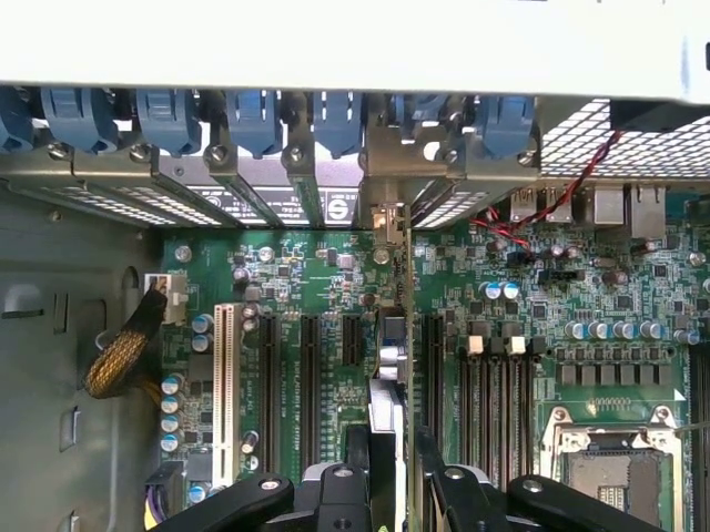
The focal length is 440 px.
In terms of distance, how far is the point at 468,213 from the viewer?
0.172m

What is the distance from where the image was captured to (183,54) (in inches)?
2.83

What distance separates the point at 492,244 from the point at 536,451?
0.110m

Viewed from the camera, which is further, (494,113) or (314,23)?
(494,113)

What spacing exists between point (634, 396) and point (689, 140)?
142mm

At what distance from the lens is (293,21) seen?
0.238 feet

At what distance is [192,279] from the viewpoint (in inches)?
8.71

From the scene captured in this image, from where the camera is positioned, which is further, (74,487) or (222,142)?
(74,487)

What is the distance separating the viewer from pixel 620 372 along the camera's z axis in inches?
8.80

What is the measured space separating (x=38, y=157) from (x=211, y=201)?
56mm

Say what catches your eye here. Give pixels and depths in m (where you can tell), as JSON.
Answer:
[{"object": "gpu", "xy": [389, 381]}, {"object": "green motherboard", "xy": [622, 299], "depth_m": 0.229}]

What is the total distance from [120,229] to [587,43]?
0.613ft

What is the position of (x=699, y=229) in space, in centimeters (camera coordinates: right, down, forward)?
(18.6, -2.2, 23.3)

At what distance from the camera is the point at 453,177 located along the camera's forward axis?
0.118m

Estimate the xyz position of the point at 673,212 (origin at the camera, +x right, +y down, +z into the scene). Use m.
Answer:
(0.170, -0.031, 0.229)

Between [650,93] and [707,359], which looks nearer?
[650,93]

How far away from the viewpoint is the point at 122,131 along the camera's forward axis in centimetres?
11.0

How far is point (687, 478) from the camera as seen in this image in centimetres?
22.8
